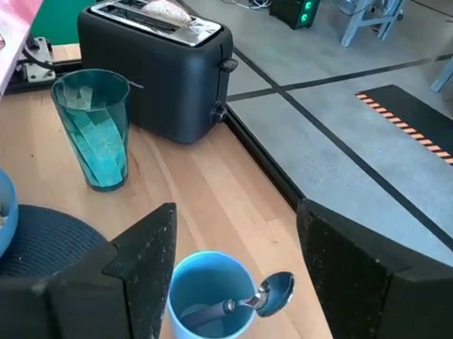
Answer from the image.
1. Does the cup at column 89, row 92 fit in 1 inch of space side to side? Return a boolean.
false
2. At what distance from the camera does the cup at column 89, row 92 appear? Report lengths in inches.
15.7 inches
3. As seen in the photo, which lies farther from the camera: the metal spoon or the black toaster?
the black toaster
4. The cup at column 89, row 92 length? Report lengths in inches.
6.1 inches
